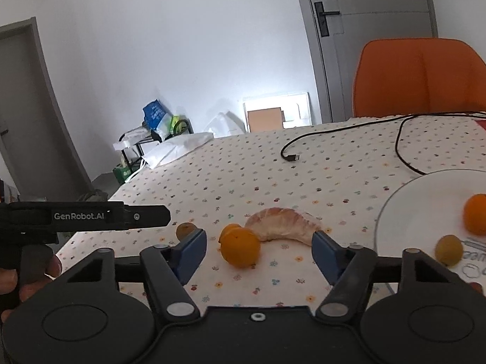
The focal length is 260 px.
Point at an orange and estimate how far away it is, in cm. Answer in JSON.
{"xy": [240, 246], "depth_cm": 23.0}
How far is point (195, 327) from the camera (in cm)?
5.0
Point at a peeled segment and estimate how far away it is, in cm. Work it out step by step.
Pixel: (271, 224)
Edges: (282, 239), (285, 208)
Size in pixels = √((285 − 282)² + (239 − 208)²) = 31 px
Physical size ≈ 3.3 cm
Distance from the camera = focal length × physical size / size in pixels = 260 × 3.3 / 31 = 27.7 cm
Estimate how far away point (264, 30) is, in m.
1.53
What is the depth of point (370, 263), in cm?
7.9
